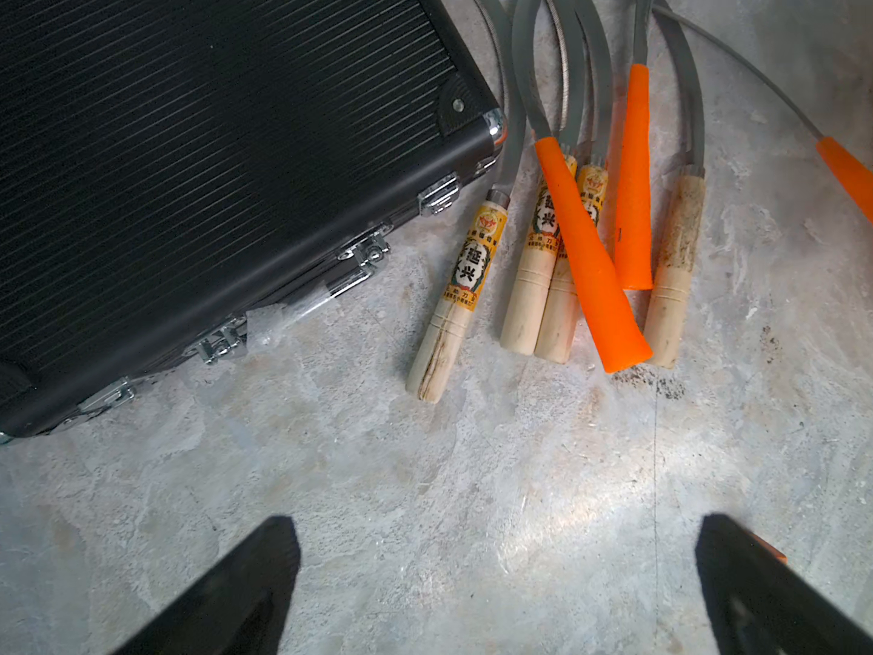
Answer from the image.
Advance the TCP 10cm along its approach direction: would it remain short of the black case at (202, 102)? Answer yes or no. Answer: yes
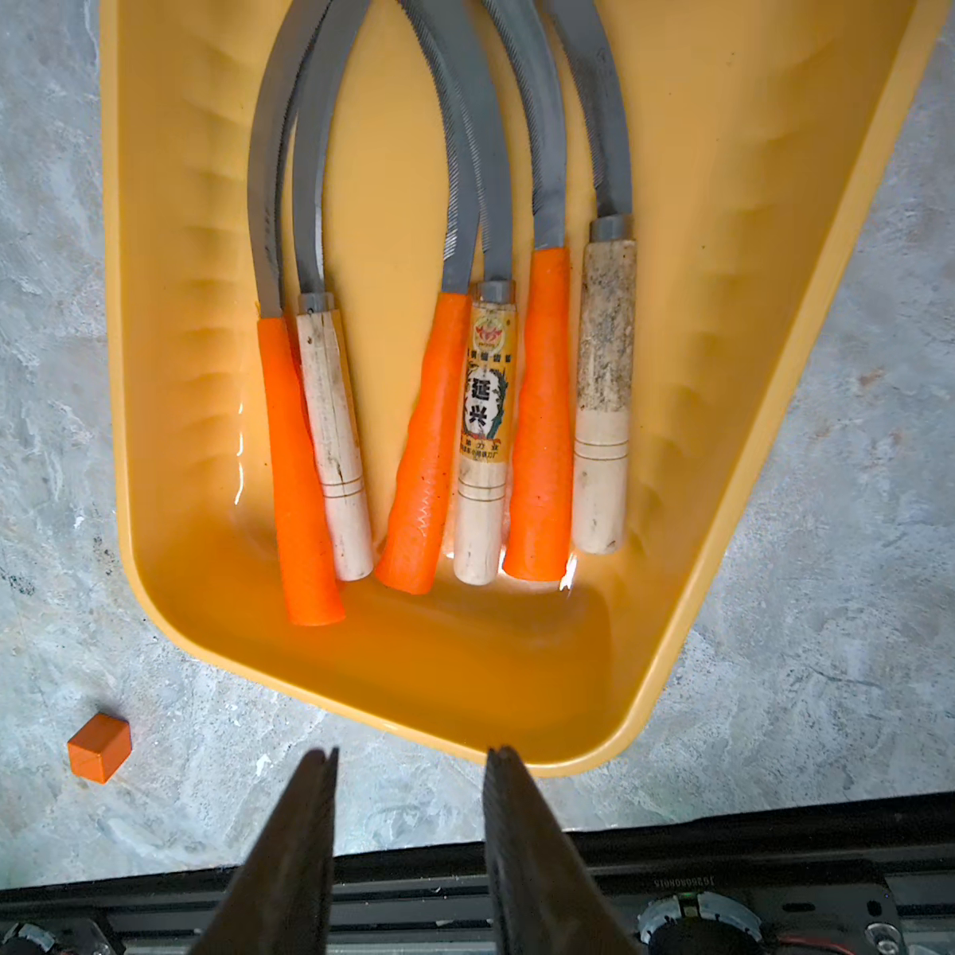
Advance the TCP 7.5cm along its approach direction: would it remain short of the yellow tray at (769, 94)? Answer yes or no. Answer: yes
